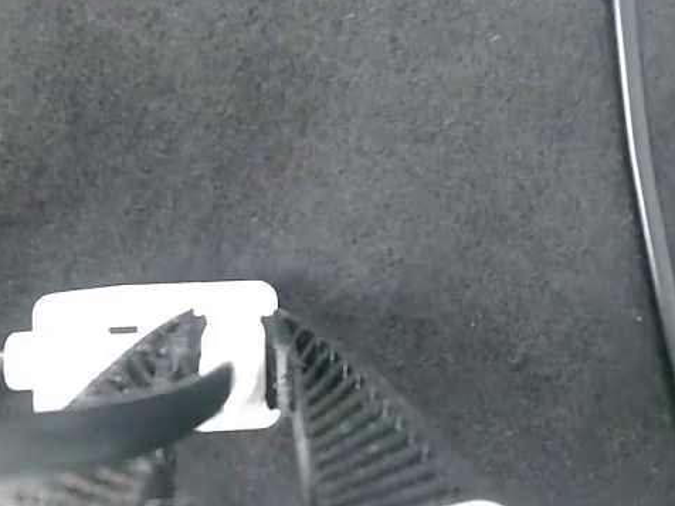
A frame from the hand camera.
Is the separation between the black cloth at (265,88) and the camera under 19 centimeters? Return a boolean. True
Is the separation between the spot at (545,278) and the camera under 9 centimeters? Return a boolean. False
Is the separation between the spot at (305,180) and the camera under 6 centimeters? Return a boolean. False
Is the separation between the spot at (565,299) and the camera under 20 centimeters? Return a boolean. True
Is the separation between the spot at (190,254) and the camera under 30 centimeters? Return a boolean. True
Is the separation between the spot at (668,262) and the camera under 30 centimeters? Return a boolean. True
